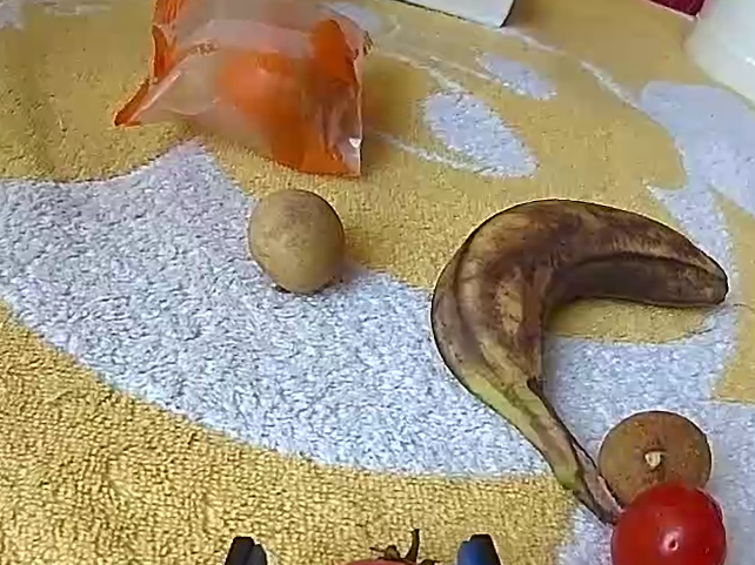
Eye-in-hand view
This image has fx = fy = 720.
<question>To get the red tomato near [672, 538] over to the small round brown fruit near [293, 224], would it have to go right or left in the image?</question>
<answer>Left</answer>
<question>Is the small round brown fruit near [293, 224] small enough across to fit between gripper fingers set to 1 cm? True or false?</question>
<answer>False</answer>
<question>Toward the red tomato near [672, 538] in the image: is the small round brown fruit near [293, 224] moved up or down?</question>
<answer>Down</answer>
